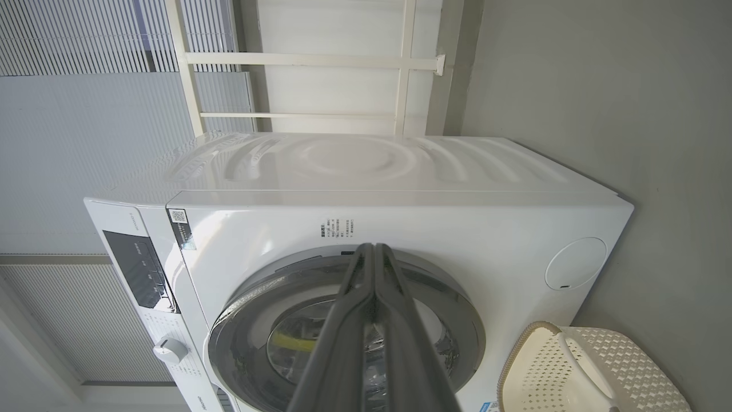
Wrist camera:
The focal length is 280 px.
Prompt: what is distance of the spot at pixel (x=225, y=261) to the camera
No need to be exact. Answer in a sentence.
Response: It's about 40 cm away.

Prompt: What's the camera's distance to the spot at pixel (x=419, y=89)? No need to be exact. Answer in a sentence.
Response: I'd say 111 cm.

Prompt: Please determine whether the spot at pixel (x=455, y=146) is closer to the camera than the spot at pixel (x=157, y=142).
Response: yes

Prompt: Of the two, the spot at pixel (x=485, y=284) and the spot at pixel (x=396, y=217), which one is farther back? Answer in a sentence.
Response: The more distant is the spot at pixel (x=485, y=284).

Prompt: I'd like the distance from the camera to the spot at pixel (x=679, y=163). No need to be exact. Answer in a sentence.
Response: The depth is 35 cm.

